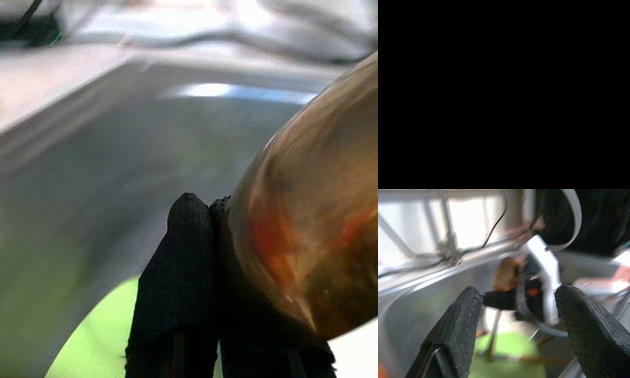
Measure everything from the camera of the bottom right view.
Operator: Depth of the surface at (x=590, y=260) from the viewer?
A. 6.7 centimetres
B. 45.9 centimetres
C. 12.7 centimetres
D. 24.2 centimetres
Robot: B
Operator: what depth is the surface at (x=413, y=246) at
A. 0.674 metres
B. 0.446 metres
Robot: B
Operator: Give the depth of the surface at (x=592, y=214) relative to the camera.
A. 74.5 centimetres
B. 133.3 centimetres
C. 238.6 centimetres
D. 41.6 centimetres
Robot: D
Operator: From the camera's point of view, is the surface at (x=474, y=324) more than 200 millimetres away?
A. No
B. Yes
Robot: A
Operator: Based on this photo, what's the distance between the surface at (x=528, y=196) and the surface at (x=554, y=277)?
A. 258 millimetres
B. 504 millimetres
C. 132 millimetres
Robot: B
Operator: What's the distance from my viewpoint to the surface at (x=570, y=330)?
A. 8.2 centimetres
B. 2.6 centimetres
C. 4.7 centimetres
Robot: A
